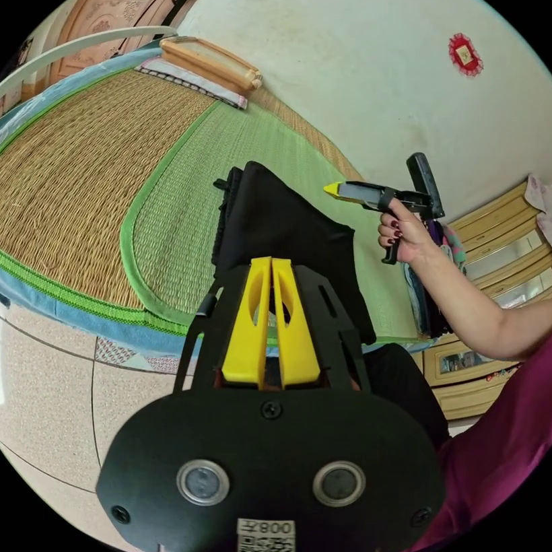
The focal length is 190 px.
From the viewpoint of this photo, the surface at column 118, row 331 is 24.8 cm away.
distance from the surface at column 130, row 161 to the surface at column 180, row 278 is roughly 31.0 cm
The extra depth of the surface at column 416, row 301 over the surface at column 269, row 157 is 66.3 cm.
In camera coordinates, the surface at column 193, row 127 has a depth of 46.4 cm.
